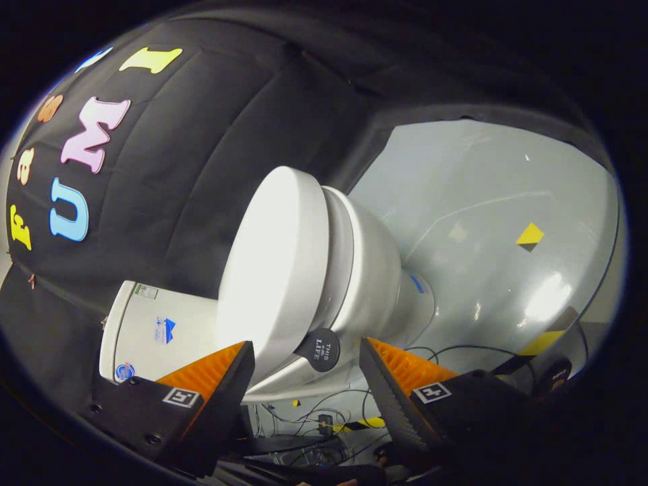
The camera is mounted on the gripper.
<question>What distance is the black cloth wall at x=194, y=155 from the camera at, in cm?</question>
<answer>The camera is 65.8 centimetres from the black cloth wall at x=194, y=155.</answer>
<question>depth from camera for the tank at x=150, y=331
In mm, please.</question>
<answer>341 millimetres.</answer>
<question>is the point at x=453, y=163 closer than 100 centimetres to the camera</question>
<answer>yes</answer>
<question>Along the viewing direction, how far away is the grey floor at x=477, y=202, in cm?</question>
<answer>It's roughly 48.5 centimetres from the lens.</answer>
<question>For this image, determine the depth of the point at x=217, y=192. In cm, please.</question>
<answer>78.3 centimetres, roughly.</answer>
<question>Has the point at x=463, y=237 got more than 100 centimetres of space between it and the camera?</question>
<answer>no</answer>
